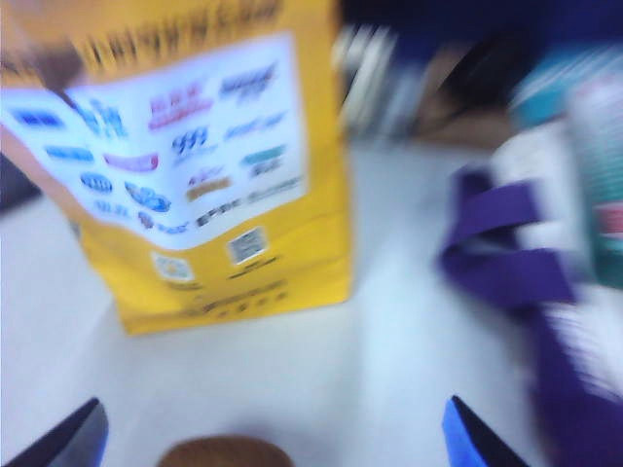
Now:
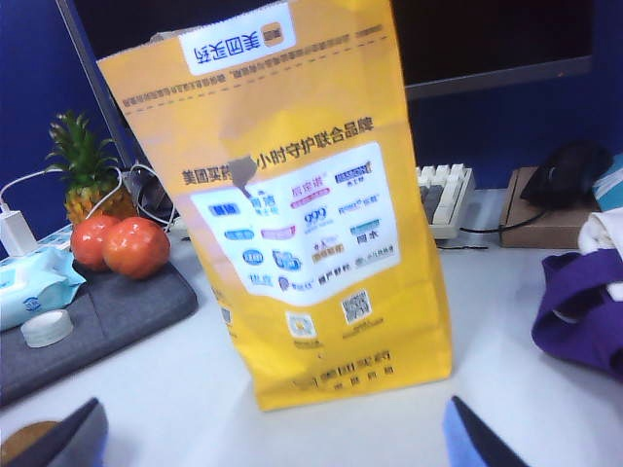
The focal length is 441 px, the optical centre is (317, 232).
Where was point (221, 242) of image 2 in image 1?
[42, 159]
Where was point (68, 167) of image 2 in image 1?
out of view
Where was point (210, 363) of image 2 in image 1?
[66, 268]
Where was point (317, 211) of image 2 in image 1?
[194, 133]
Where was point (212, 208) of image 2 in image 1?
[19, 116]
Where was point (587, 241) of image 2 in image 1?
[509, 160]
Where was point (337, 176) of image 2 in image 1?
[224, 84]
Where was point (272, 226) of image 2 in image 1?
[120, 152]
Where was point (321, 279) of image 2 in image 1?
[201, 219]
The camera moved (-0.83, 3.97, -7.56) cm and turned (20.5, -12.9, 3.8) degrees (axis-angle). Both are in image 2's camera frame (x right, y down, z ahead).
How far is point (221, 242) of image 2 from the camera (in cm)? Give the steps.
Match in image 1: (42, 159)
Lens distortion: small
Without the rotation = (42, 159) rotated by (-20.5, 12.9, -3.8) degrees = (164, 332)
Disparity in y = 332 - 242 = 90 px
Pixels from centre = 332 - 232 = 100 px
Depth = (focal length * move down - pixels from centre * move ahead) / disparity = (441 * 3.97 - 100 * (-7.56)) / 90 = (1750.77 - (-756)) / 90 = 2506.77 / 90 = 27.9 cm
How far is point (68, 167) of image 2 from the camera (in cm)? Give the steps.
Match in image 1: out of view, so can't triangulate
Depth: about 67.7 cm
